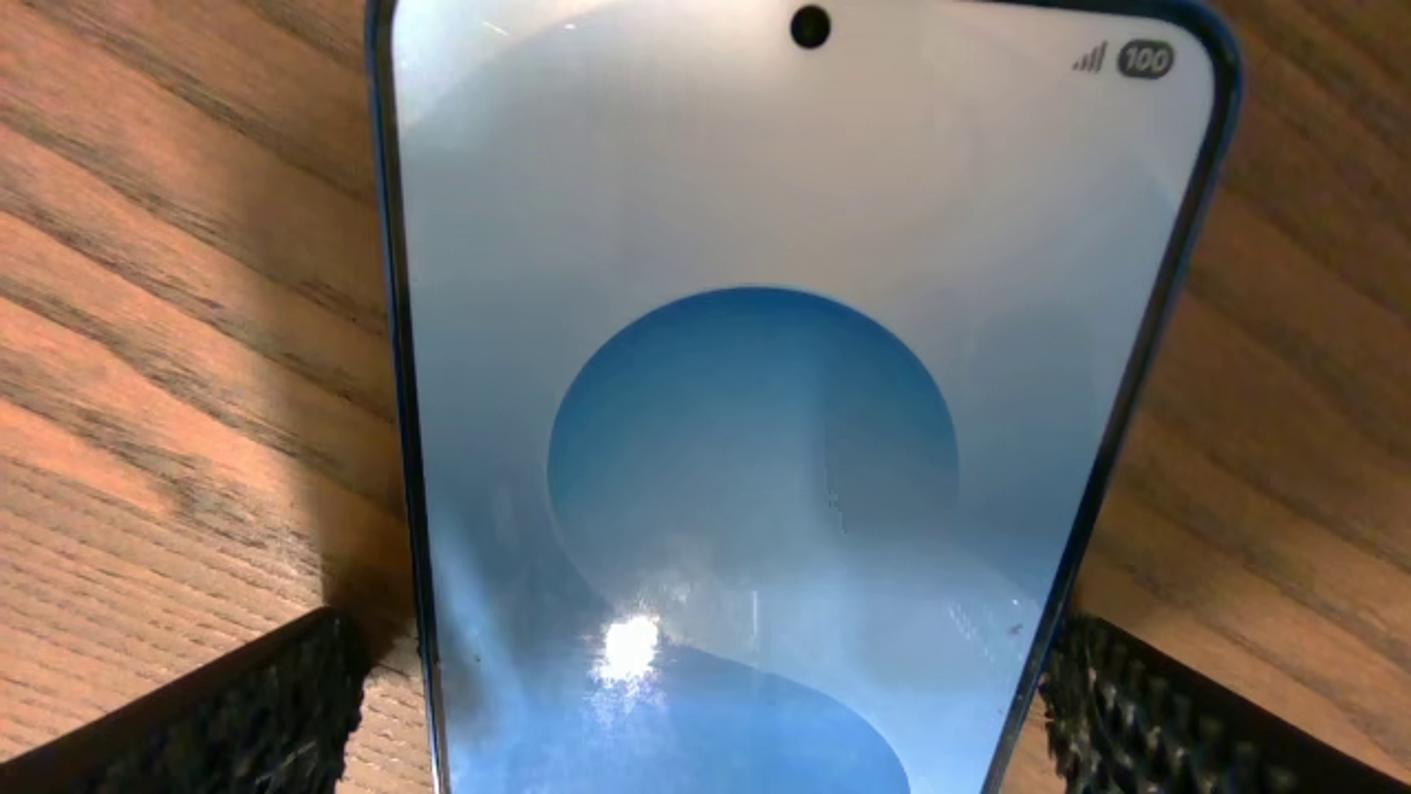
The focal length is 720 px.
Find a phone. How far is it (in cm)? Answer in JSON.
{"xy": [790, 230], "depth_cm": 6.6}
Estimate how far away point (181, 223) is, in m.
0.07
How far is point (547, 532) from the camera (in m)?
0.08
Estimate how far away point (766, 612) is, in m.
0.08
